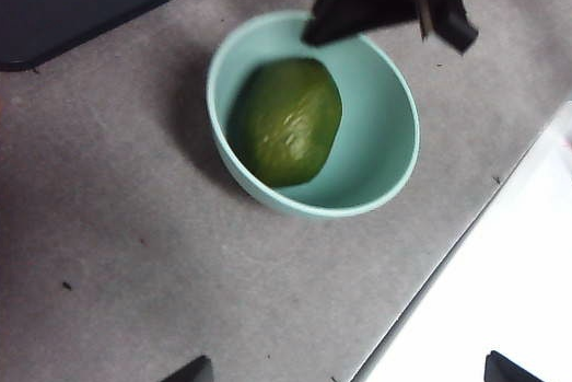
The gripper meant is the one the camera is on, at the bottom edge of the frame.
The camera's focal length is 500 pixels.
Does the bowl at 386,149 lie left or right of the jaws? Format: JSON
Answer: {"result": "right"}
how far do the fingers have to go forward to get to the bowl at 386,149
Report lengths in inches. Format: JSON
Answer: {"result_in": 8.3}
